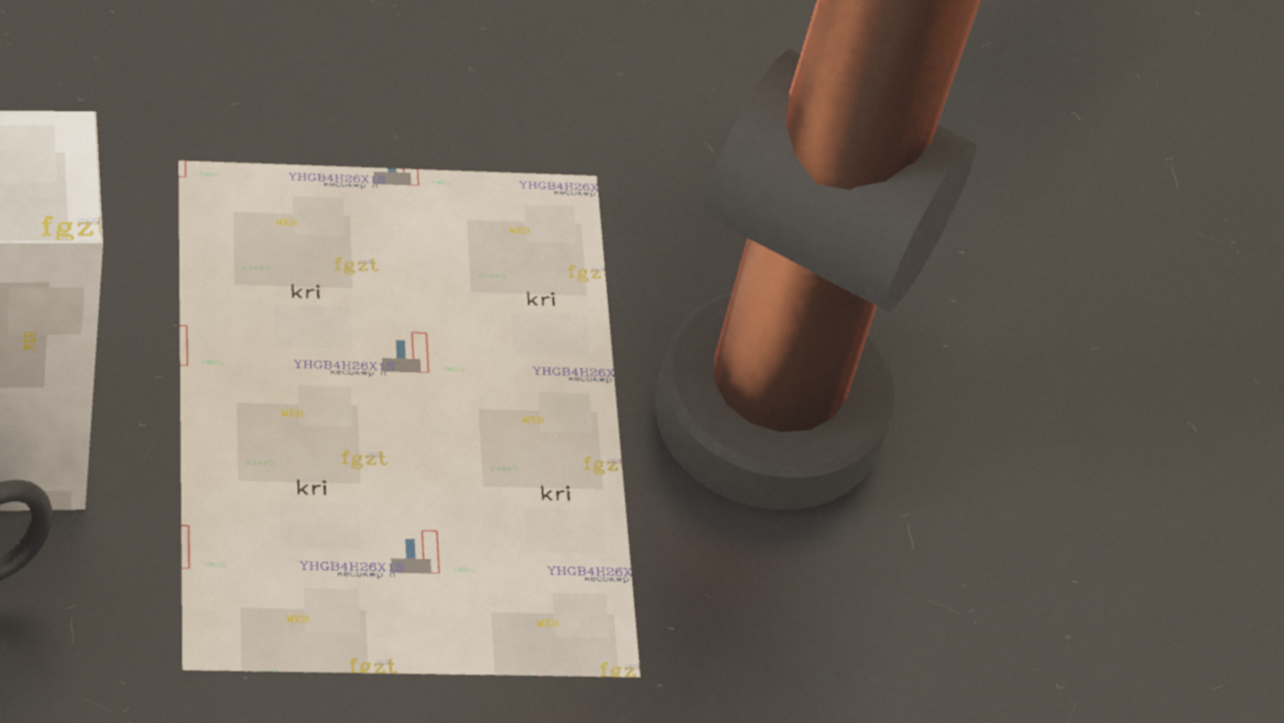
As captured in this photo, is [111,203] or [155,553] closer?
[155,553]

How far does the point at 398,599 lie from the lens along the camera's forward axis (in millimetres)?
1827

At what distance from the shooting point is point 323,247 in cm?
194.3

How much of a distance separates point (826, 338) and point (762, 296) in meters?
0.036

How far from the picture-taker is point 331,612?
5.962 ft

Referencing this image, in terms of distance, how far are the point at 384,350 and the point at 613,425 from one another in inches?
4.58

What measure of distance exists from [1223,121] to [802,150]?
1.399 ft

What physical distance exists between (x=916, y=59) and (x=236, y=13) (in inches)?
19.04

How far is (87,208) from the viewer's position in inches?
66.14

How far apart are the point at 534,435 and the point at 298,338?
124 mm

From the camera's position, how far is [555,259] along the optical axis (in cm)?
196.1

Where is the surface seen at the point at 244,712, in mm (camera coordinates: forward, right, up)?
(1779, -179, -158)

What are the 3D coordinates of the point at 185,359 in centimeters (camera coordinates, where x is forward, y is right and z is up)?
(189.0, -21.9, 0.1)

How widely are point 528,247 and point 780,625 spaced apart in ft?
0.802

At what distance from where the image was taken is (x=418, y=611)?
5.987 ft

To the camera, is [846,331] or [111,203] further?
[111,203]

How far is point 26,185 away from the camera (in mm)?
1682

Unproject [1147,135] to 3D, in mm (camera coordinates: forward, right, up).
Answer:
(2070, 265, 119)

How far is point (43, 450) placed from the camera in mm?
1788

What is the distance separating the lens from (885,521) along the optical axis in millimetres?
1896
